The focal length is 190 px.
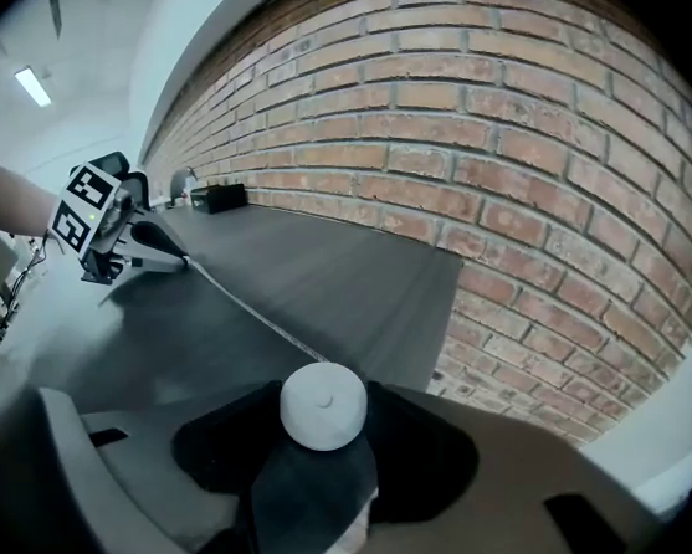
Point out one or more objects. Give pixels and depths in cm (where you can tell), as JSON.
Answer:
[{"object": "brick wall", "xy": [526, 153]}, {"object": "round white tape measure", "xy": [323, 401], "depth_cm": 8.6}]

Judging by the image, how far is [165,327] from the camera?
0.430 ft

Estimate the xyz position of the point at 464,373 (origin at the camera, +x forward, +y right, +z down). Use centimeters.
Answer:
(40.6, 30.5, 23.8)

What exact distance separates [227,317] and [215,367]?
0.06 metres

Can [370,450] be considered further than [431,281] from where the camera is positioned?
No

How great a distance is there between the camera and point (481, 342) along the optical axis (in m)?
0.36

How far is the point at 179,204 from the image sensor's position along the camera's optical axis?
94.3 cm

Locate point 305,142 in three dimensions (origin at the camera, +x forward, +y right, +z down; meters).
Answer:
(0.405, -0.094, -0.335)

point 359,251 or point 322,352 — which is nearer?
point 322,352

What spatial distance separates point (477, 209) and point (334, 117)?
0.34 meters

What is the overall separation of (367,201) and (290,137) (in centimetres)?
27.9

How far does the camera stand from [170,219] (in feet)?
1.68

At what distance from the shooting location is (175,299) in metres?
0.17

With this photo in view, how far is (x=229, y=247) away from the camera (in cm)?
29.4

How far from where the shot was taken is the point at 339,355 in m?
0.14

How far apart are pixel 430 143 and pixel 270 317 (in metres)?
0.37

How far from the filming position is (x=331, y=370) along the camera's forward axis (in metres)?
0.10

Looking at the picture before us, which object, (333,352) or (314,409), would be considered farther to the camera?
(333,352)
